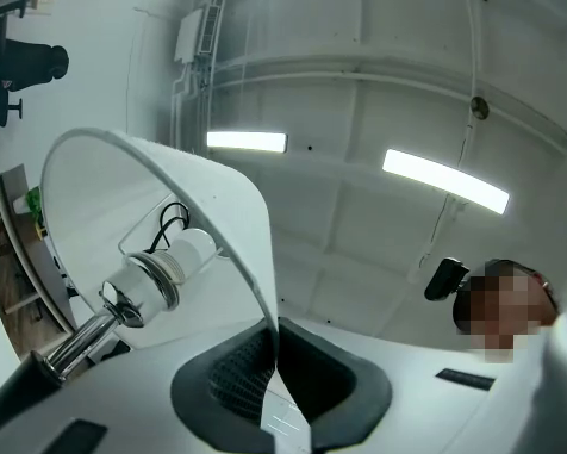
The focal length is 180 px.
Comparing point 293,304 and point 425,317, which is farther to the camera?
point 293,304

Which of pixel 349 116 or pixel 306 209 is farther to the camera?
pixel 306 209

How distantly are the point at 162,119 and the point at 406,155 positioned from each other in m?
3.699

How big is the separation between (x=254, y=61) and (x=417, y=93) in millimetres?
2261

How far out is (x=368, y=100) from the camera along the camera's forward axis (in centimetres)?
193.9

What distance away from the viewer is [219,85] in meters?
2.540

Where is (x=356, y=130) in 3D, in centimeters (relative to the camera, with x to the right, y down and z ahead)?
(98.5, -128.4, 216.0)

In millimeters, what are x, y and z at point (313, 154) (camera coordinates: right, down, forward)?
(456, -1077, 2553)

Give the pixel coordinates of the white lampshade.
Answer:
[175, 190]

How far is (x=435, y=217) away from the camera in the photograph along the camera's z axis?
205.5 centimetres

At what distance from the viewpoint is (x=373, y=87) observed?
1.843 metres

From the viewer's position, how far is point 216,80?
2578 mm

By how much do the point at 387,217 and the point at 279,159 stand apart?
188.4cm

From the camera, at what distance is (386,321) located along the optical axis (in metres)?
2.831

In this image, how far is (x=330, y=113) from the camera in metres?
2.224

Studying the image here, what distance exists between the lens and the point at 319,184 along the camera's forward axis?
270.4cm

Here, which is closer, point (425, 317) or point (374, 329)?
point (425, 317)

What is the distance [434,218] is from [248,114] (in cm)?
324.8
